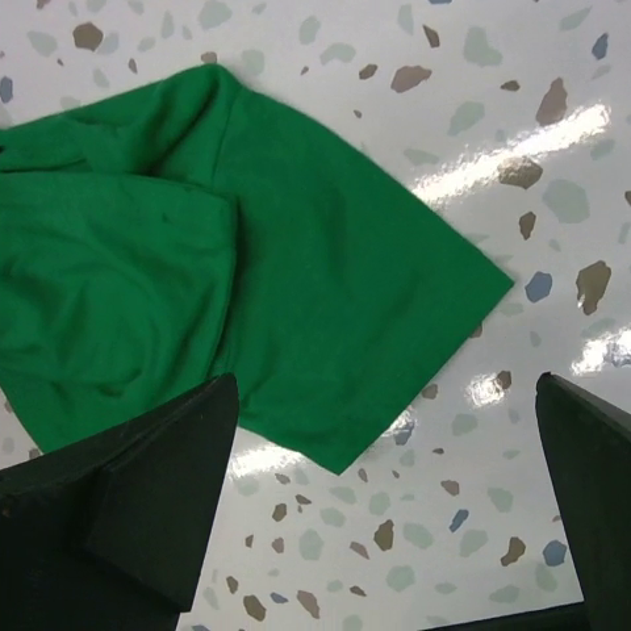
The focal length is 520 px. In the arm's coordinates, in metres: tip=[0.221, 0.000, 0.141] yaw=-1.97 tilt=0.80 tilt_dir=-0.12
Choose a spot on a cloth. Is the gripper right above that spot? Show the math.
Cloth: at (174, 233)
Going straight down, the gripper lands at: (455, 331)
Error right in the image ≈ -0.165 m
Error up in the image ≈ 0.054 m
Image right, in the arm's axes = (cos(yaw), sin(yaw)) = (cos(-1.97), sin(-1.97)) = (-0.389, -0.921)
Image up, in the arm's axes = (-sin(yaw), cos(yaw)) = (0.921, -0.389)
Move = error right × image right + error up × image up = -0.165 × (-0.389, -0.921) + 0.054 × (0.921, -0.389) = (0.114, 0.131) m
New position = tip + move = (0.221, 0.000) + (0.114, 0.131) = (0.335, 0.131) m
Distance to move = √(0.114² + 0.131²) = 0.174 m
Lined up (within 0.02 m)? 0.174 ≥ 0.02, so no
